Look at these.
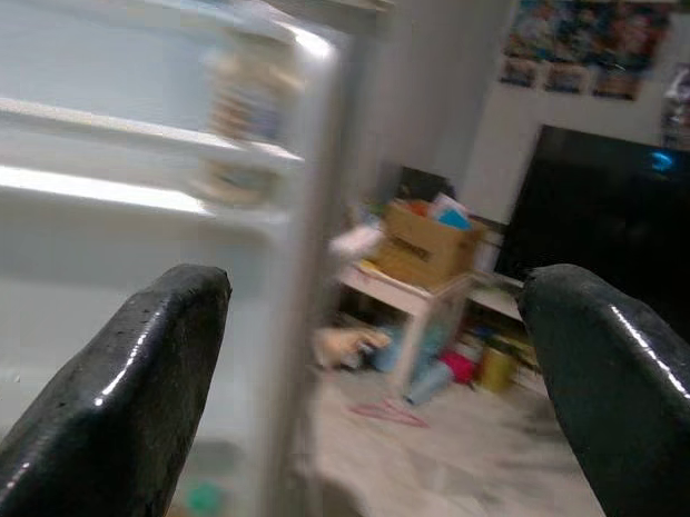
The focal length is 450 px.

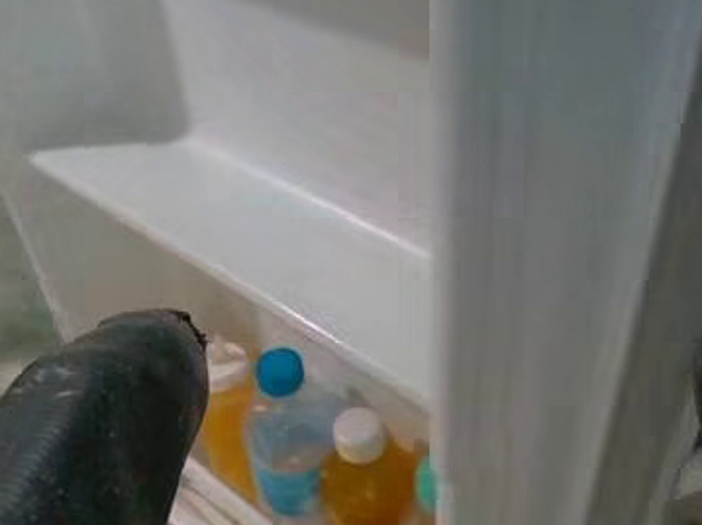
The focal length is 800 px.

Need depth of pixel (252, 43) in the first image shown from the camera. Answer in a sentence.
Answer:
The camera sees pixel (252, 43) in the first image shown at a depth of 309 mm.
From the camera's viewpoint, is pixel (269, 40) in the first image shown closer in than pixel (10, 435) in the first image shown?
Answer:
no
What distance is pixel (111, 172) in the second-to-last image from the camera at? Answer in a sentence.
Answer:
From the lens, pixel (111, 172) in the second-to-last image is about 297 mm away.
